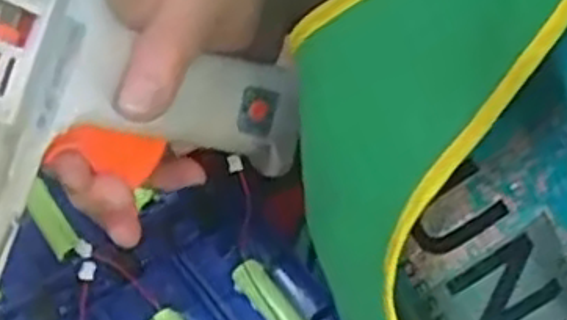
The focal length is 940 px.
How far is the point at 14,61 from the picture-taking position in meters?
0.336

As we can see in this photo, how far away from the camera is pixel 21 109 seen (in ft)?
1.109

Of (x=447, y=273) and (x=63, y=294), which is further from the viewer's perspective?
(x=63, y=294)

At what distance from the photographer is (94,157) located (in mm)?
375

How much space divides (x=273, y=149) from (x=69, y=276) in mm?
118

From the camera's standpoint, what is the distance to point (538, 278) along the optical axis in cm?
30.0

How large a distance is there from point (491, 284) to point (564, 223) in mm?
31

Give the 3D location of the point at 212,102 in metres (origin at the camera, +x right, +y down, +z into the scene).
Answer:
(-0.030, -0.024, 0.396)

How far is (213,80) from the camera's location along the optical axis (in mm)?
394

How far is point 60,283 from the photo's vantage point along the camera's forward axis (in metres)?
0.441

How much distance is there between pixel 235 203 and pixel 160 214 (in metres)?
0.038

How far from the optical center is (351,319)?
340 millimetres

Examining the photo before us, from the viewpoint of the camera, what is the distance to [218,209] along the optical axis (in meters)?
0.459

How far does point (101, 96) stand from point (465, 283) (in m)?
0.156

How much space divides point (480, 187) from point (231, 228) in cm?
17.2

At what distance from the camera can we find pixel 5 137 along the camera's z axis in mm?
333

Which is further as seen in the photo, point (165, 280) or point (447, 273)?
point (165, 280)

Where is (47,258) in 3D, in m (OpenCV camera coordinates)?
(-0.113, 0.047, 0.444)

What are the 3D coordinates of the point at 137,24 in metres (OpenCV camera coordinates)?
(-0.059, -0.054, 0.375)
